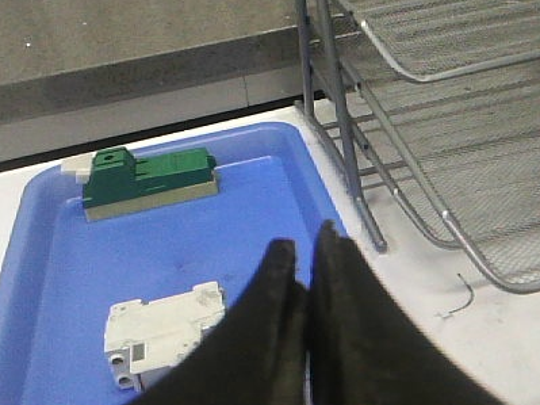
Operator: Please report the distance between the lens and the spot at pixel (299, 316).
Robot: 10.6 cm
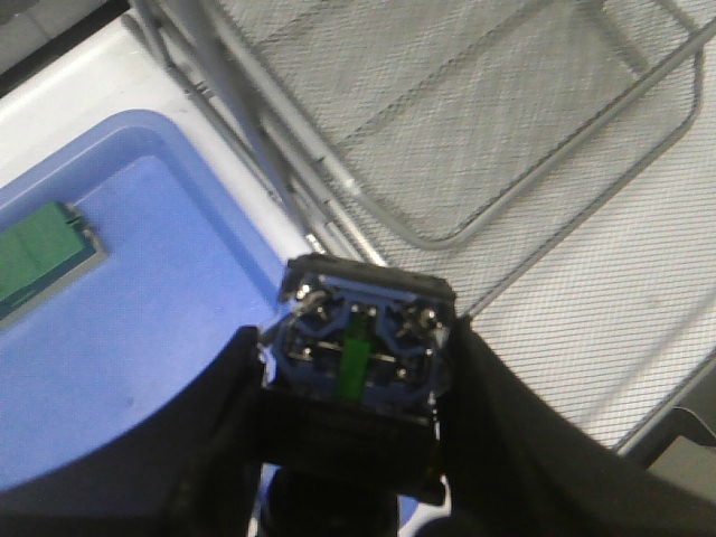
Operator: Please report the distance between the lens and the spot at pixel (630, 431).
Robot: 36.8 cm
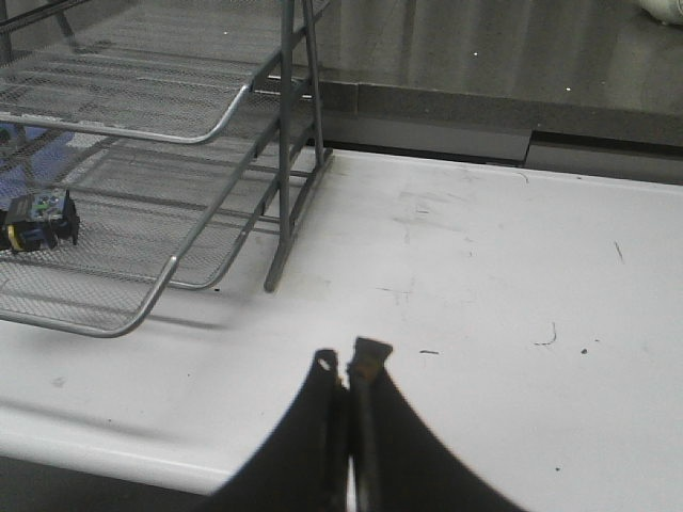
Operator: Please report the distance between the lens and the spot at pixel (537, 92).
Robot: 64.3 cm
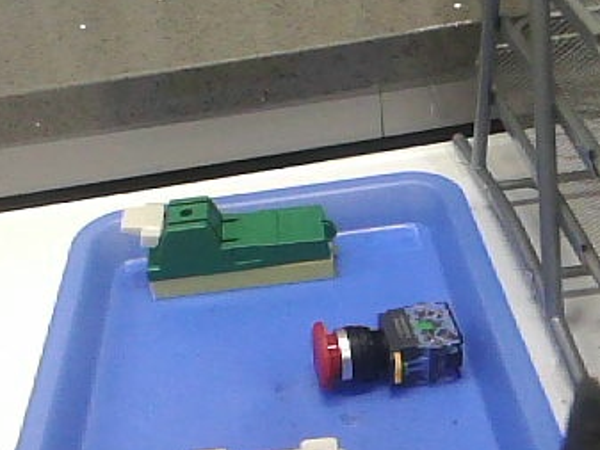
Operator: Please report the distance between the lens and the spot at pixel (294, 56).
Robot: 62.5 cm
